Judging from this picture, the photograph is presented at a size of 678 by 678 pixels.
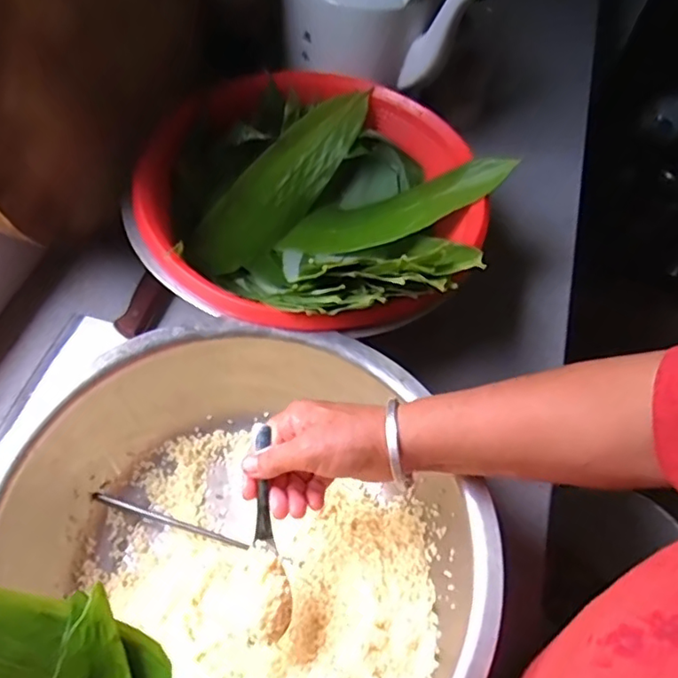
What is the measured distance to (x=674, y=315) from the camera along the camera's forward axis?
1.70 meters

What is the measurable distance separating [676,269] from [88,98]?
154.8 cm

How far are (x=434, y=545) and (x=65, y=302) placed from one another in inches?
17.95

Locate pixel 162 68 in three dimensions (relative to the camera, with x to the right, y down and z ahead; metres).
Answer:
(-0.182, -0.278, 0.621)

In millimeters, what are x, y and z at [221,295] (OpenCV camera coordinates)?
(-100, -36, 506)

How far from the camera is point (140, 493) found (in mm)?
525

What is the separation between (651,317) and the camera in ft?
5.60

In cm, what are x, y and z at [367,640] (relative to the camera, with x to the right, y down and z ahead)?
(2.0, 21.4, 41.8)

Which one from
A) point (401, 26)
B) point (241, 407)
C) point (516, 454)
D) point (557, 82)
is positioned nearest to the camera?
point (516, 454)

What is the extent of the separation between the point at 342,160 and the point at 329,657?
1.652 ft

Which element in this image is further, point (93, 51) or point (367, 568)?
point (93, 51)

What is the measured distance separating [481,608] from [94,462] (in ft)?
1.08

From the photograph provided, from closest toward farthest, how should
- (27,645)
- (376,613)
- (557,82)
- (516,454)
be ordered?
1. (27,645)
2. (516,454)
3. (376,613)
4. (557,82)

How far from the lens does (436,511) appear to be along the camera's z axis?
47.8 centimetres

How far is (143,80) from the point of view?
23.83 inches

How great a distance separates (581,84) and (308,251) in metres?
0.53

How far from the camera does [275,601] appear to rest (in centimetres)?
39.2

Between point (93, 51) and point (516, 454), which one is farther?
point (93, 51)

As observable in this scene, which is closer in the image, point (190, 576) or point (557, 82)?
point (190, 576)

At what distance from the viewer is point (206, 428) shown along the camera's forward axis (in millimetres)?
558

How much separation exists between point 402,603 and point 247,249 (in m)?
0.39

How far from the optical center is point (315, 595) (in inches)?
18.12

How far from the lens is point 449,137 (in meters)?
0.64
